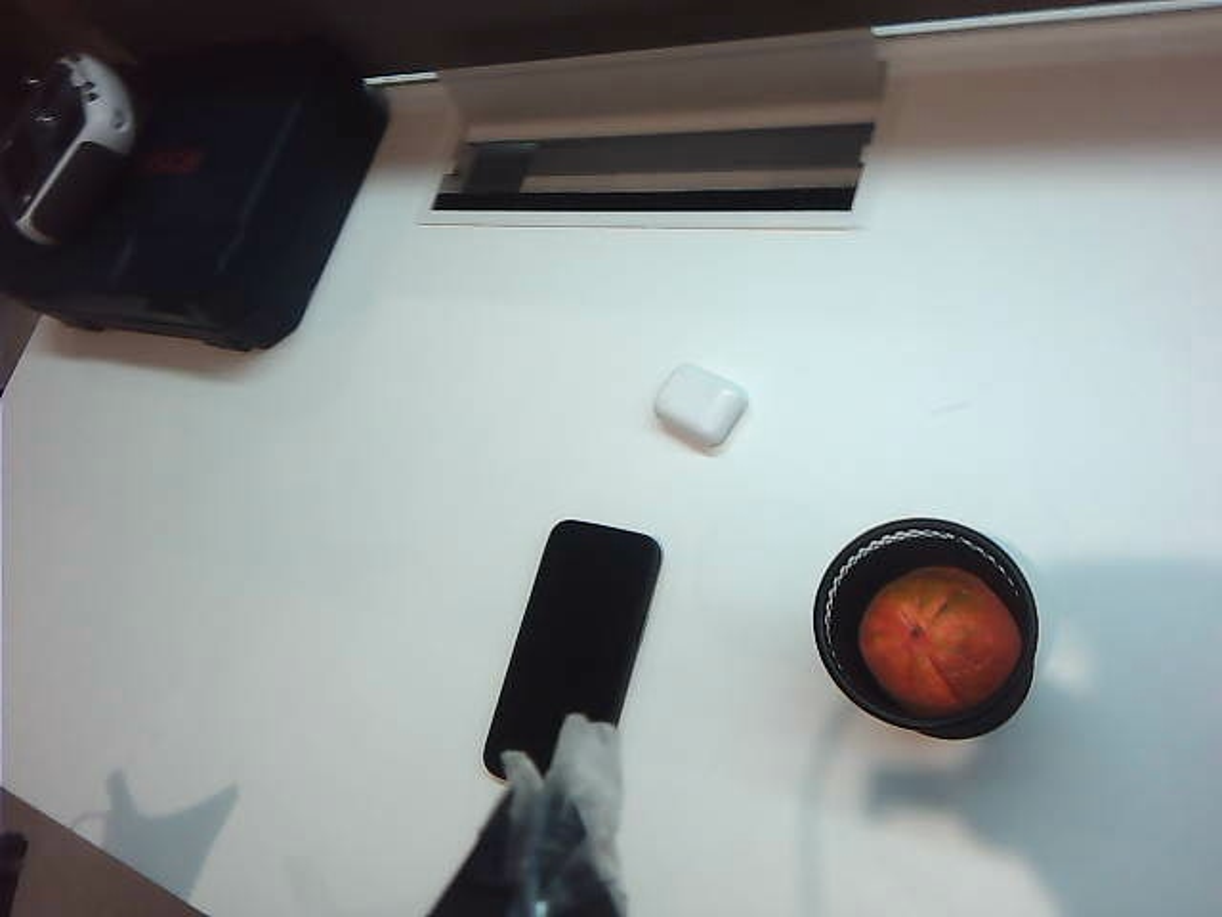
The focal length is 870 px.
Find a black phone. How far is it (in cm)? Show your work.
Pixel: (583, 621)
Opposite edges: (540, 771), (610, 528)
Size in the image = sqrt((610 - 540)**2 + (771 - 528)**2) = 253 px
Physical size ~ 15.1 cm
Depth = focal length * physical size / size in the image = 870 * 15.1 / 253 = 51.9 cm
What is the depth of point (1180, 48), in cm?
52.4
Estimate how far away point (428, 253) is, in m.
0.745
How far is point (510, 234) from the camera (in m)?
0.711
